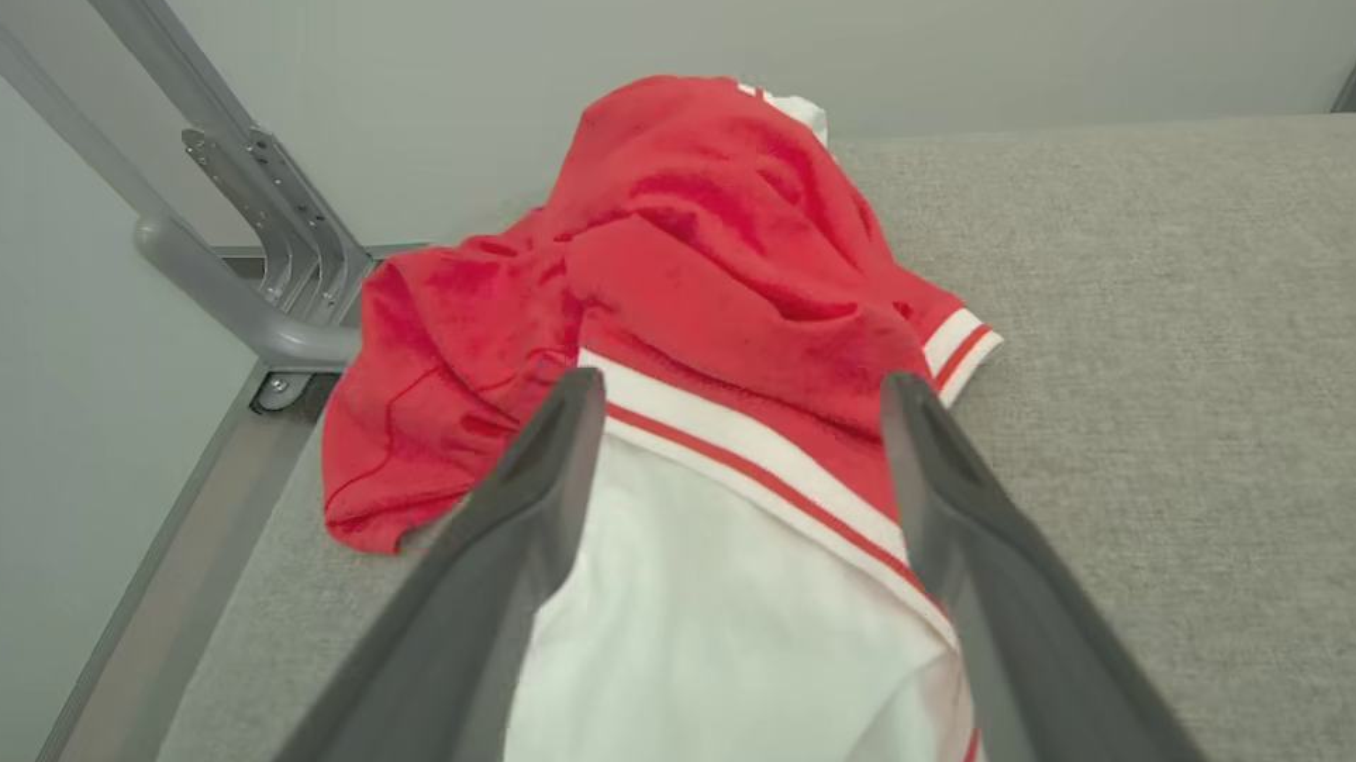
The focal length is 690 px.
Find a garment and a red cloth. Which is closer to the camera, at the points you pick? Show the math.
Garment: at (744, 676), depth ≈ 14.2 cm
Red cloth: at (700, 264), depth ≈ 18.1 cm
Depths: 14.2 < 18.1
Answer: garment
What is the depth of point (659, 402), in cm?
17.5
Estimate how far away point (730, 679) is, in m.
0.144
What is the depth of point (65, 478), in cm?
48.4
